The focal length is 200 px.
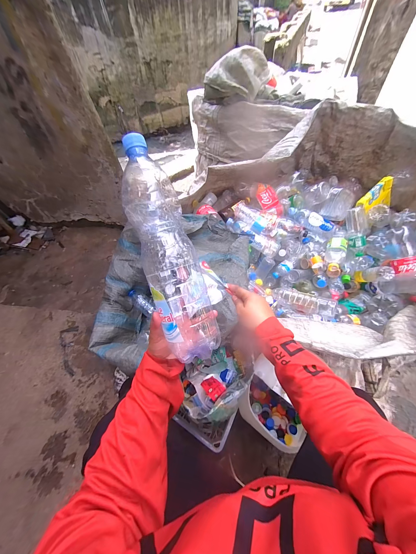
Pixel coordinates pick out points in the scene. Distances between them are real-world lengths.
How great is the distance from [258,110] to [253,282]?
988mm

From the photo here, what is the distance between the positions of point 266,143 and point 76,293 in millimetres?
1573

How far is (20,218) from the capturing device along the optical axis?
176.4 cm

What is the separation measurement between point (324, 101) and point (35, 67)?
1303 mm

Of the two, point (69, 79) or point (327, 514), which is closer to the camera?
point (327, 514)

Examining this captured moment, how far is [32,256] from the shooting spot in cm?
157.3

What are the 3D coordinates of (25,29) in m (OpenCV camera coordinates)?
(-0.740, -1.004, 0.824)

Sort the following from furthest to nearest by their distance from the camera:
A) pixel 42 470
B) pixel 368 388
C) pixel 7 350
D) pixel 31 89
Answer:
pixel 31 89
pixel 368 388
pixel 7 350
pixel 42 470

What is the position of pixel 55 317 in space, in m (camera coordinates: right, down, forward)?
(-0.713, 0.188, 0.953)

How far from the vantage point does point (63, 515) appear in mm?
224

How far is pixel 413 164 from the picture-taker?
2.787 ft

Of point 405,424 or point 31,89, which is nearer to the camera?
point 405,424

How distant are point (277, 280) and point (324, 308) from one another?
26.4cm

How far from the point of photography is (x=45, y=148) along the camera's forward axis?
123.7cm

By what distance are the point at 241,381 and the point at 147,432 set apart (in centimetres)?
35.2

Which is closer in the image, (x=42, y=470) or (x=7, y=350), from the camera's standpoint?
(x=42, y=470)

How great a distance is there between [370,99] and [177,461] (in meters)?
2.943

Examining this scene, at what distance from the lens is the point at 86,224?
1.725 metres

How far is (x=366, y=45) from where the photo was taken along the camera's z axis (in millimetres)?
1532

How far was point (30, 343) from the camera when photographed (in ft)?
2.819

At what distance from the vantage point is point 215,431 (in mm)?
840

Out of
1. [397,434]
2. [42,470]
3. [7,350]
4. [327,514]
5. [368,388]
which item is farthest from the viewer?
[368,388]

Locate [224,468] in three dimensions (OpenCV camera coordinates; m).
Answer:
(0.061, 0.721, 0.767)
